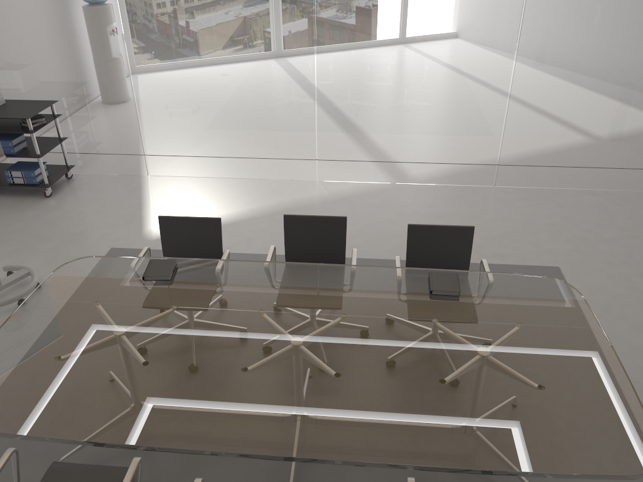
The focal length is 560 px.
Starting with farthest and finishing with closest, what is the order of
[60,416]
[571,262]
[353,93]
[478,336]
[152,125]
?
[152,125] → [353,93] → [571,262] → [478,336] → [60,416]

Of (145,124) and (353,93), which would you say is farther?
(145,124)

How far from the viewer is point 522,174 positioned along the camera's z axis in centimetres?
578

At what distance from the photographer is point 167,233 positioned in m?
3.71

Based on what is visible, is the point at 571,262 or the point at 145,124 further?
the point at 145,124

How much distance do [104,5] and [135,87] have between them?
0.79m

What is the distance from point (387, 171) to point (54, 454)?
4056 mm

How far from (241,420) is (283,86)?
12.9ft

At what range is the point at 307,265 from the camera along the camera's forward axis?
3307mm

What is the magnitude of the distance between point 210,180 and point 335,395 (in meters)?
4.07

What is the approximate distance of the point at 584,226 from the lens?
5.13m

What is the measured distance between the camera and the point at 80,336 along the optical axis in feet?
9.09

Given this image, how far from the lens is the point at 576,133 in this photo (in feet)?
18.1

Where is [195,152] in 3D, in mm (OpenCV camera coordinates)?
(-1354, -949, 5987)

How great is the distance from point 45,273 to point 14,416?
2456mm

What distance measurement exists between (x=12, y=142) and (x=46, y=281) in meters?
3.01

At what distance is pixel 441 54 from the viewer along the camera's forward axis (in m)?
5.24

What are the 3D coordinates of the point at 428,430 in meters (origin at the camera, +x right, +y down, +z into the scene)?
(0.43, 0.77, 2.26)

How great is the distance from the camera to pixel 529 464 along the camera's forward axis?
212 cm

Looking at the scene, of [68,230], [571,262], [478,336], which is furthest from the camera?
[68,230]

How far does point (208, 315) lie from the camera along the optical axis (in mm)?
2903

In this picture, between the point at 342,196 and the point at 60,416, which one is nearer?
the point at 60,416

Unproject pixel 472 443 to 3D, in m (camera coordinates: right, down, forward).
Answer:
(0.60, 0.80, 2.20)
